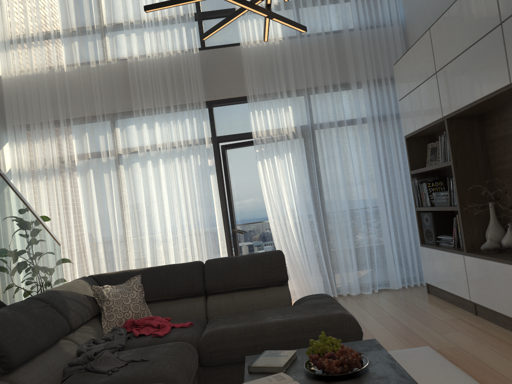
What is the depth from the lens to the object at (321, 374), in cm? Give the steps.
Opposite edges: (304, 369), (368, 363)
Real size across the line of sight ~ 29.5 cm
Size in pixels = sqrt((368 - 304)**2 + (369 - 363)**2) = 64 px
Focal length ~ 440 px
Depth = focal length * real size / size in pixels = 440 * 29.5 / 64 = 202.8 cm
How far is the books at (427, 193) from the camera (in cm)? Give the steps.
Opposite edges: (426, 179), (426, 207)
Real size across the line of sight ~ 28.9 cm
Size in pixels = 207 - 179 = 28 px
Depth = focal length * real size / size in pixels = 440 * 28.9 / 28 = 454.1 cm
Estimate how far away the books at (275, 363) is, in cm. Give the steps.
Opposite edges: (248, 372), (296, 351)
Real size across the line of sight ~ 25.6 cm
Size in pixels = sqrt((296 - 248)**2 + (372 - 351)**2) = 52 px
Depth = focal length * real size / size in pixels = 440 * 25.6 / 52 = 216.6 cm
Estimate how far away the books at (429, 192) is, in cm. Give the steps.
Opposite edges: (429, 181), (433, 206)
Real size across the line of sight ~ 25.5 cm
Size in pixels = sqrt((433 - 429)**2 + (206 - 181)**2) = 25 px
Depth = focal length * real size / size in pixels = 440 * 25.5 / 25 = 448.8 cm
